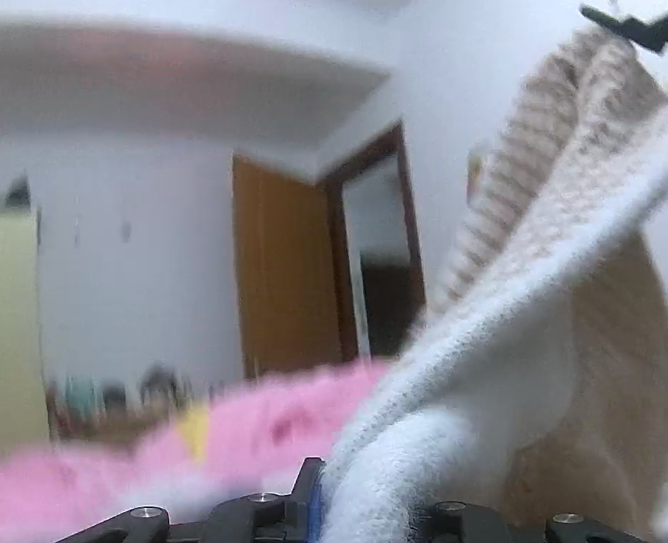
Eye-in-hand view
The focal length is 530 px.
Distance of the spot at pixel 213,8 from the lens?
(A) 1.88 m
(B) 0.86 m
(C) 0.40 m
(A)
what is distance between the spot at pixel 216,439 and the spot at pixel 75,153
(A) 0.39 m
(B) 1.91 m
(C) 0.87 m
(B)
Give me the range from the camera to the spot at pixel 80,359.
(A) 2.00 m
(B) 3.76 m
(A)
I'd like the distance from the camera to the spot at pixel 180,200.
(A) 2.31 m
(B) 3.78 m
(A)
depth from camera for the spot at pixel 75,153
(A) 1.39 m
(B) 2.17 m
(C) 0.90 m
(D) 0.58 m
(B)
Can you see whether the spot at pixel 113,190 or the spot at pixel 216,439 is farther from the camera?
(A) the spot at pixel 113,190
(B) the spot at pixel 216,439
(A)
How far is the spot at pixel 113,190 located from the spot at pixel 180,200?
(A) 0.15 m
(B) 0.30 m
(B)
